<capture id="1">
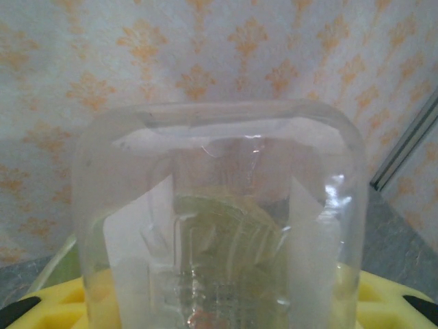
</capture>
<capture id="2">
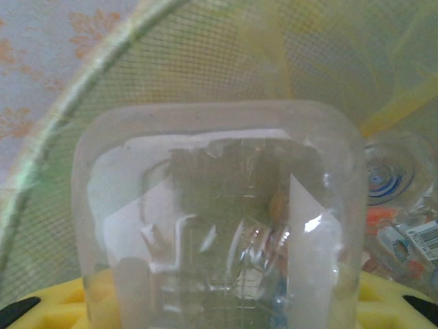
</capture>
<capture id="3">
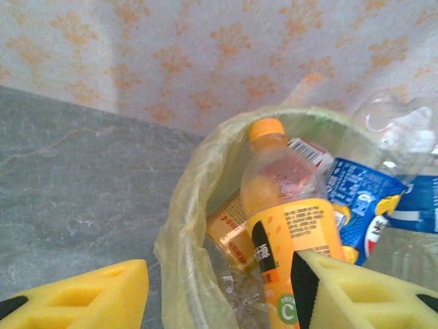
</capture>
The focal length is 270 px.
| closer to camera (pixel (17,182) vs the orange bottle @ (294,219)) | orange bottle @ (294,219) |
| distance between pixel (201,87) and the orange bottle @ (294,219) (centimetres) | 34 |
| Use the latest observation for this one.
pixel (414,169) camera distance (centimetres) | 21 |
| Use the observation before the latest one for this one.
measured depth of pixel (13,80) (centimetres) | 26 |
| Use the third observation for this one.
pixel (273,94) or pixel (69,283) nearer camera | pixel (69,283) |
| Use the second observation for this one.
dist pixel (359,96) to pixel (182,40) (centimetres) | 11 |
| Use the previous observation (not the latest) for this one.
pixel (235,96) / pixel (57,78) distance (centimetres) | 21 |
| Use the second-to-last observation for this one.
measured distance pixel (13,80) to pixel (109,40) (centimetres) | 20 |
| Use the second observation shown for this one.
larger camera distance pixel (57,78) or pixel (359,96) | pixel (57,78) |
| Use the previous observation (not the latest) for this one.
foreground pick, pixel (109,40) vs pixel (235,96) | pixel (109,40) |
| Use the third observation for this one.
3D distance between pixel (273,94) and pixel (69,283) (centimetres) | 44 |
